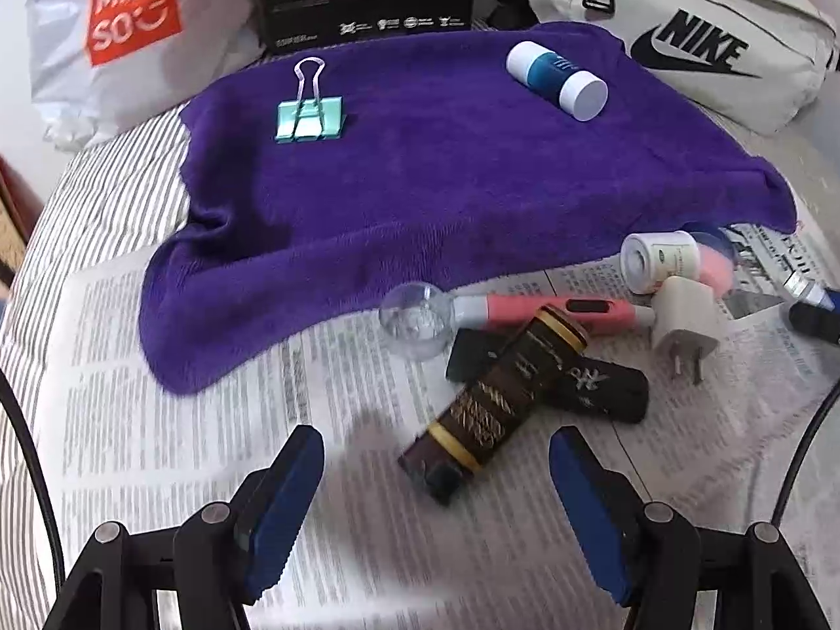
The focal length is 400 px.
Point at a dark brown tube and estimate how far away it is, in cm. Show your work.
Pixel: (462, 439)
Opposite edges: (473, 381), (519, 425)
Apparent span = sqrt((519 - 473)**2 + (425 - 381)**2) = 64 px
Real span ~ 2.1 cm
Distance = focal length * real span / apparent span = 400 * 2.1 / 64 = 13.1 cm
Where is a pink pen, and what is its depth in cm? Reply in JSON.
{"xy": [601, 315], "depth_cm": 15.3}
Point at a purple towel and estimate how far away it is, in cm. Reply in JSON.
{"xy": [455, 176], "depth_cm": 20.7}
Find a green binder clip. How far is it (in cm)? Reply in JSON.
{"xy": [317, 117], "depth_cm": 21.7}
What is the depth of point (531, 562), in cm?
11.6
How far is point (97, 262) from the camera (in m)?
0.18
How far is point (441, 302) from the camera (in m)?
0.16
